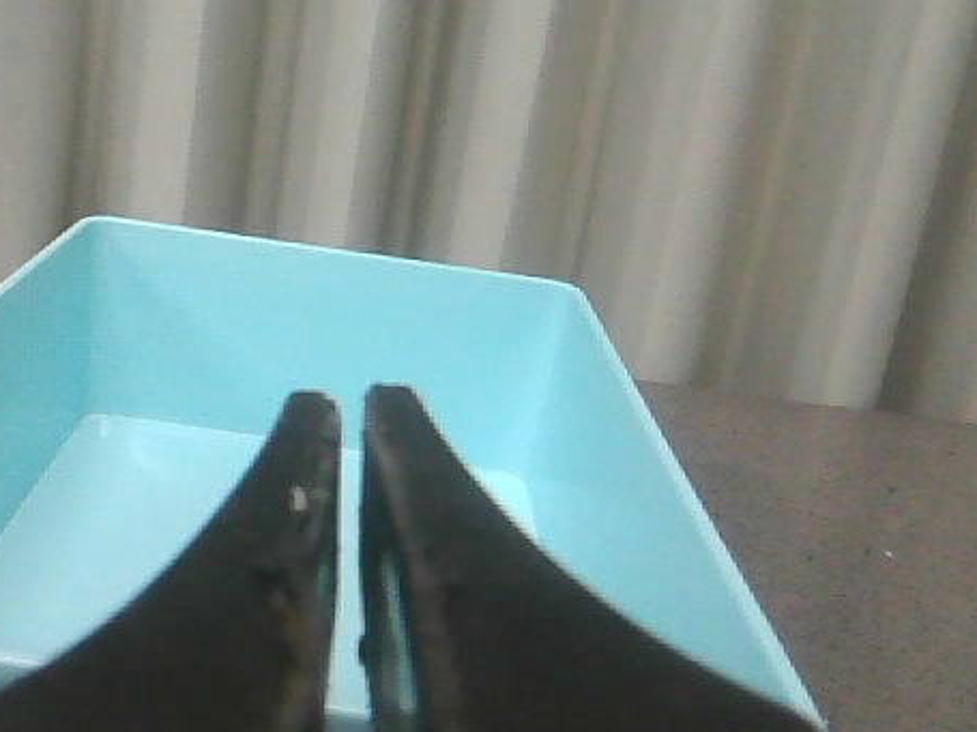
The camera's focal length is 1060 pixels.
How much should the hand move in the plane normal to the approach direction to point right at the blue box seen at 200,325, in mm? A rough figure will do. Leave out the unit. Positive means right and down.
-66, 155
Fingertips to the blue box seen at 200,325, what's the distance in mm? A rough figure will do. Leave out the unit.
396
